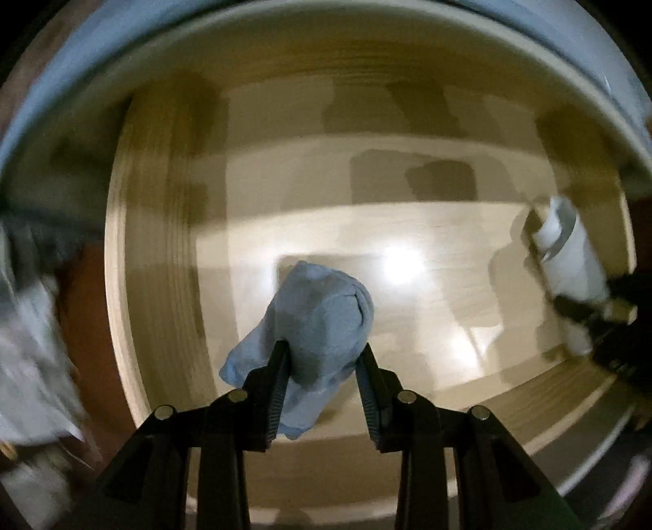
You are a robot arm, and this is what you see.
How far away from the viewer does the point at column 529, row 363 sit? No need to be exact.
Roughly 0.18 m
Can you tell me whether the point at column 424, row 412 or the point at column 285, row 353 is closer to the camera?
The point at column 424, row 412
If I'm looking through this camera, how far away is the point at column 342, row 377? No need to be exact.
Roughly 0.11 m
